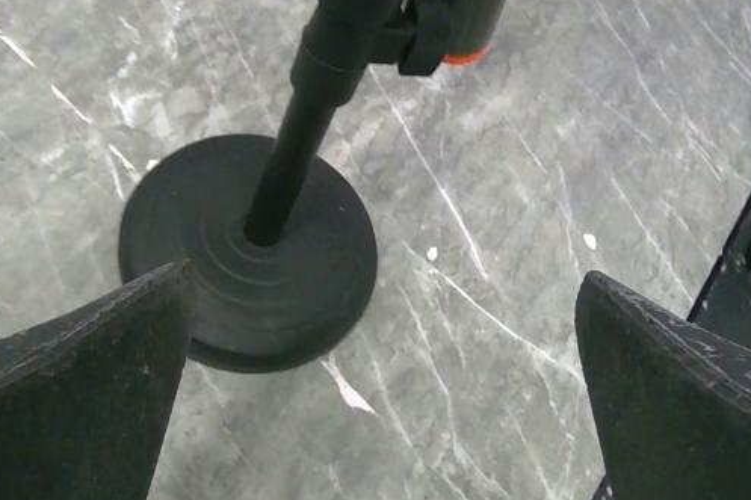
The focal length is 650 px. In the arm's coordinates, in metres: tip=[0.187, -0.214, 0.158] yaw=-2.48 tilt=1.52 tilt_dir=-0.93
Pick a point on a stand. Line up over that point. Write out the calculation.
Stand: at (245, 207)
Going straight down, the gripper lands at: (259, 446)
Offset right in the image ≈ -0.025 m
Offset up in the image ≈ 0.095 m
Image right, in the arm's axes = (cos(yaw), sin(yaw)) = (cos(-2.48), sin(-2.48)) = (-0.789, -0.614)
Image up, in the arm's axes = (-sin(yaw), cos(yaw)) = (0.614, -0.789)
Move = offset right × image right + offset up × image up = -0.025 × (-0.789, -0.614) + 0.095 × (0.614, -0.789) = (0.078, -0.060) m
Goal = tip + move = (0.187, -0.214) + (0.078, -0.060) = (0.265, -0.274) m
Length of the move = √(0.078² + (-0.060)²) = 0.098 m
Lined up to begin with (within 0.02 m)? 0.098 ≥ 0.02, so no
